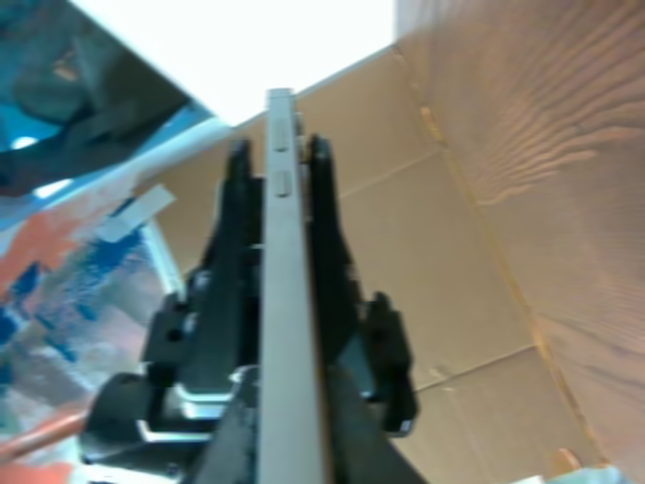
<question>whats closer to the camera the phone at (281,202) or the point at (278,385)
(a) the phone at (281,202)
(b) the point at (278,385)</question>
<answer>(b)</answer>
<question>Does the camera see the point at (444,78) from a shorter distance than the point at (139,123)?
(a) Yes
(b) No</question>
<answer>(a)</answer>
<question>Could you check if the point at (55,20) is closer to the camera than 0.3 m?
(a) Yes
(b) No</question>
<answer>(b)</answer>
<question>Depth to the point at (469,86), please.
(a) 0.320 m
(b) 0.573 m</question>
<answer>(b)</answer>
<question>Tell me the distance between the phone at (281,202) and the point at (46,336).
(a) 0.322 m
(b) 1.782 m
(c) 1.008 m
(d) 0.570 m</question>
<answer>(c)</answer>
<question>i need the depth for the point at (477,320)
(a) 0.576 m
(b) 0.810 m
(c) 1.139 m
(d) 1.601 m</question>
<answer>(b)</answer>
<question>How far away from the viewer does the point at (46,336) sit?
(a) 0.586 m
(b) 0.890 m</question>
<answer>(b)</answer>
